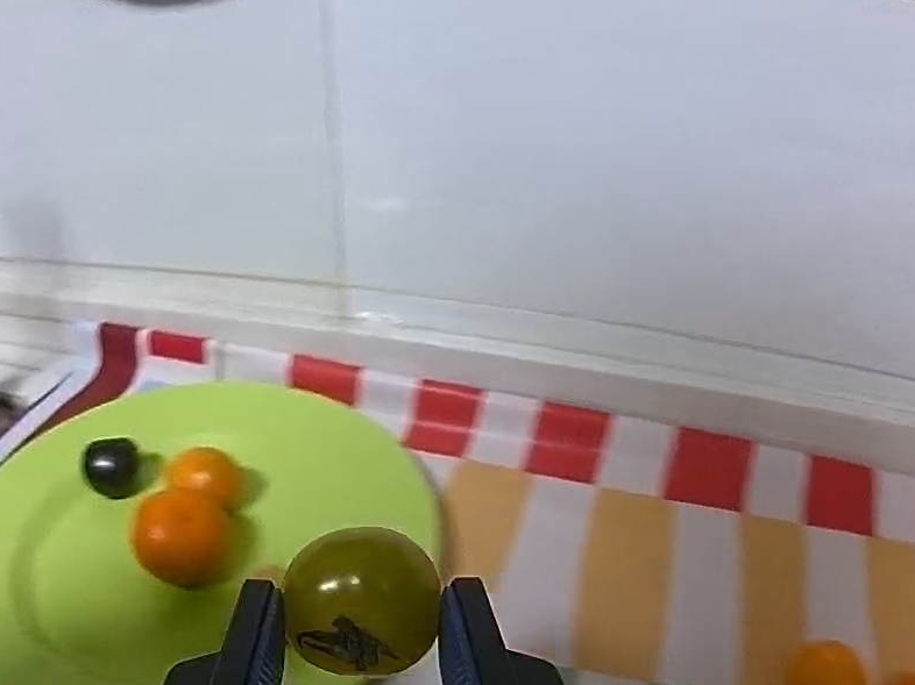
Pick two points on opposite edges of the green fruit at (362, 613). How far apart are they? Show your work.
True size: about 2.8 cm
Endpoints: (362, 526), (362, 678)
Size in the image = 678 - 526 = 152 px
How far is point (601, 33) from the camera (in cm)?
26.5
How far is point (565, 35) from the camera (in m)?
0.271
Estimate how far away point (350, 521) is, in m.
0.307
